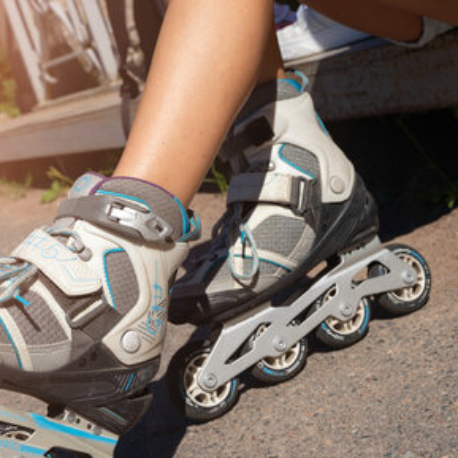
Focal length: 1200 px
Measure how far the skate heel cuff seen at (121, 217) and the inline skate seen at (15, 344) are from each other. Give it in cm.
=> ~12.8 cm
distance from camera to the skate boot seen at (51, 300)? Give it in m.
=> ~0.934 m
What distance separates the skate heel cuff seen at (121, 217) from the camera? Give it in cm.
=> ~93.2 cm
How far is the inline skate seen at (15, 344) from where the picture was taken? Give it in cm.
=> ~92.0 cm
